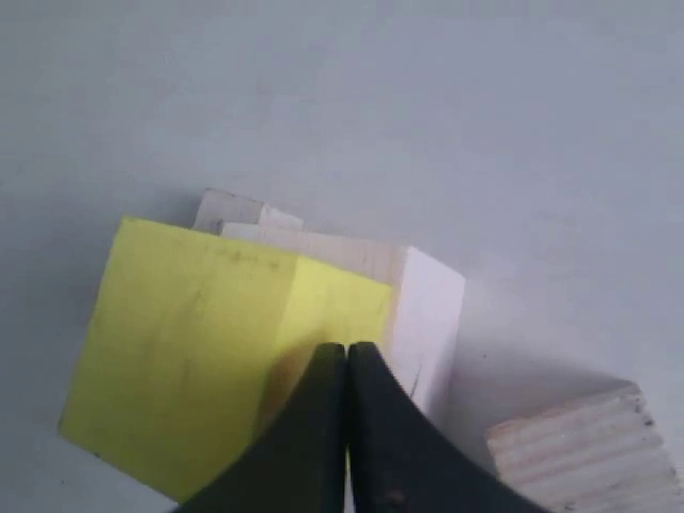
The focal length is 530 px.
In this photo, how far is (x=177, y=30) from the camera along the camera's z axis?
36.2 cm

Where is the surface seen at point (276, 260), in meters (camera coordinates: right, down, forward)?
(-0.015, 0.005, 0.124)

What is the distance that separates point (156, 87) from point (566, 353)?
0.991 feet

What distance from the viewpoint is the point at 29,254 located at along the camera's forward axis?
0.394 meters

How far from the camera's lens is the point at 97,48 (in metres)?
0.400

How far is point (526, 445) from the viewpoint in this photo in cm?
17.3

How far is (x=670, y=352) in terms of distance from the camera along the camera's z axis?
20.1 centimetres

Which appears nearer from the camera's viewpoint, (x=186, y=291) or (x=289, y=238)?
(x=186, y=291)

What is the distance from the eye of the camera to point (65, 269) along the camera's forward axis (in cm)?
37.3

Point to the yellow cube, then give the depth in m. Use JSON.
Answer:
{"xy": [192, 363], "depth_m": 0.128}

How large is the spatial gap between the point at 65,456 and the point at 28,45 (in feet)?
1.081

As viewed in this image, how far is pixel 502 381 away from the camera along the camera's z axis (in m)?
0.227

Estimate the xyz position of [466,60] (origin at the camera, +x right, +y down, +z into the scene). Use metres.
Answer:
(0.062, -0.087, 0.261)

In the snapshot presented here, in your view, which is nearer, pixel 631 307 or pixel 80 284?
pixel 631 307

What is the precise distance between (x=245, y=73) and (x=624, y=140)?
215 millimetres

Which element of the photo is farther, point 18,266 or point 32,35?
point 32,35

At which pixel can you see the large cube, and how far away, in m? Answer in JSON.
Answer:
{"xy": [428, 322], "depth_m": 0.201}

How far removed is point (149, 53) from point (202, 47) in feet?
0.163

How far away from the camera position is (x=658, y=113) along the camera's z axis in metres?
0.218
